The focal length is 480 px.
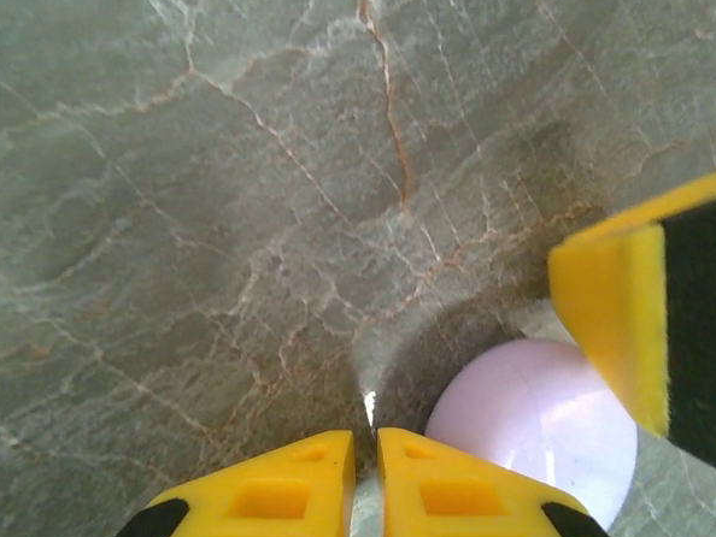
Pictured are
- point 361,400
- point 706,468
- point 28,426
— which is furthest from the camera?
point 706,468

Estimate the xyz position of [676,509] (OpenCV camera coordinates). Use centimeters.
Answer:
(9.7, 7.3, 14.1)

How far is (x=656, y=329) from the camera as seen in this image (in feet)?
0.23

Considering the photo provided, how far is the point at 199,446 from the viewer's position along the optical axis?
8.1cm

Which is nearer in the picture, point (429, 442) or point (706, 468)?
point (429, 442)

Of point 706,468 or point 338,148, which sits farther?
point 706,468

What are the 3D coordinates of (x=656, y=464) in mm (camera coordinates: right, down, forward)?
(86, 57, 135)

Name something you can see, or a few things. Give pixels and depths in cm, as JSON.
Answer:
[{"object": "lilac case", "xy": [532, 420], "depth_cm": 8.7}]

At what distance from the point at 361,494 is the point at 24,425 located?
0.06m

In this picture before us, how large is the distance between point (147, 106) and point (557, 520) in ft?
0.27

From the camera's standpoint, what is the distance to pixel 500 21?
95 millimetres

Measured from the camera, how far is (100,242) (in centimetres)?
7.2

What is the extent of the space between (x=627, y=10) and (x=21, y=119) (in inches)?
4.84

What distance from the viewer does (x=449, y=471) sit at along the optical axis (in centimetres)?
7.2

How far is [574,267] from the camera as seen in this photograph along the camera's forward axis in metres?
0.09

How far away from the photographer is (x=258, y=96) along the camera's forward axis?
0.08m

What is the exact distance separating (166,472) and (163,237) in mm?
40

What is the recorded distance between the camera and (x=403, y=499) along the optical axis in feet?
0.21
